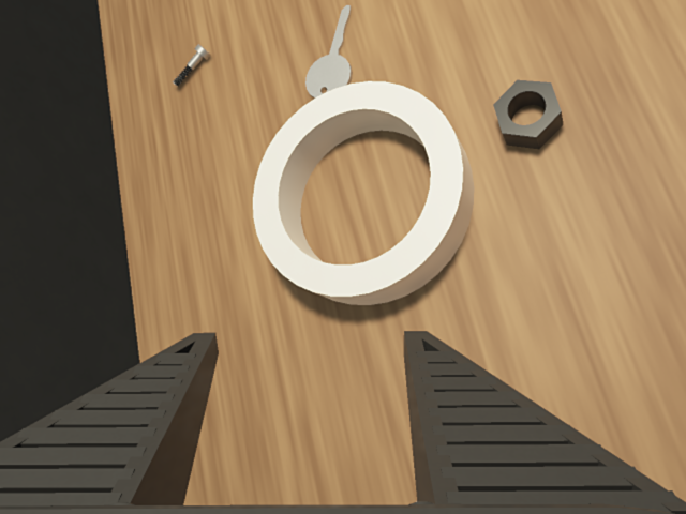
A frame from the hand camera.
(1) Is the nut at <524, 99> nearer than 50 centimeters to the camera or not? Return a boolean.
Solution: True
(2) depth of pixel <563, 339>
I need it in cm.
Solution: Estimated at 24.6 centimeters.
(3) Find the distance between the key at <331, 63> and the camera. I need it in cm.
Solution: Close to 32.3 centimeters.
